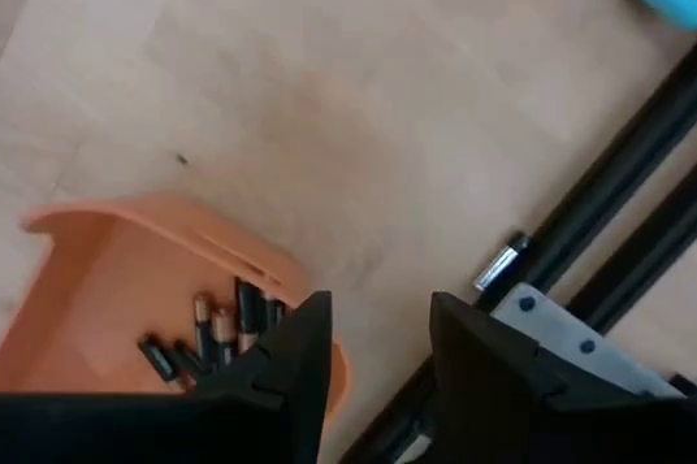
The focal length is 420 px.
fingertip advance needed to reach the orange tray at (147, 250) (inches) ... 5
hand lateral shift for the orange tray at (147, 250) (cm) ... 12 to the left
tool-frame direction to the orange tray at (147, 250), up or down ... down
